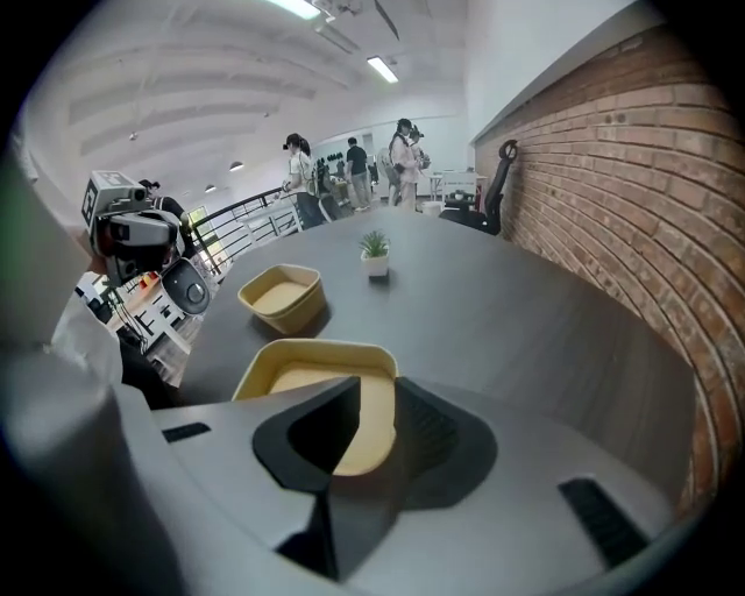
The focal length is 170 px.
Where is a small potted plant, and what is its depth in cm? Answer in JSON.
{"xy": [376, 245], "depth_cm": 32.7}
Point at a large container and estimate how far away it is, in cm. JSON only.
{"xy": [285, 297], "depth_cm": 32.4}
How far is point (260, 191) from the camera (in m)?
4.406
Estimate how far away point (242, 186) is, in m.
4.197
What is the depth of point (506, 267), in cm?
31.6
